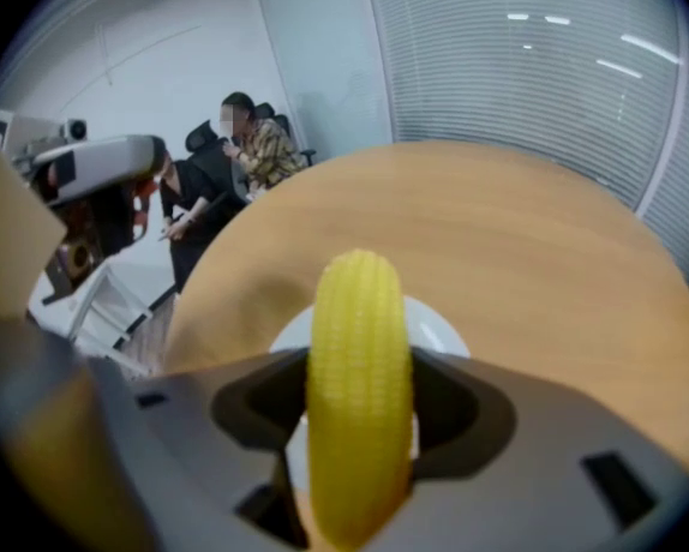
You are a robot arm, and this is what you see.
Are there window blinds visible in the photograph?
Yes, blinds are visible behind the glass in the background.
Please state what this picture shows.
The picture shows a gripper holding a yellow ear of corn above a white plate on a wooden table.
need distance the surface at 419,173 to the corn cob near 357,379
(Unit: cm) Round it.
39 cm
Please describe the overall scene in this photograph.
The photograph shows an indoor room with a light wooden table, a white wall and a glass partition with blinds. In the foreground, a gripper holds a yellow ear of corn over a white dish. Two people are visible in the background on the left, near dark office chairs.
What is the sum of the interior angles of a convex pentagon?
The interior angles of a convex pentagon sum to 540 degrees.
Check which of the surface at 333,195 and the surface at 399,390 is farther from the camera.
the surface at 333,195
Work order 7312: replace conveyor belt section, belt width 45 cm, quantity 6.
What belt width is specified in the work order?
45 cm
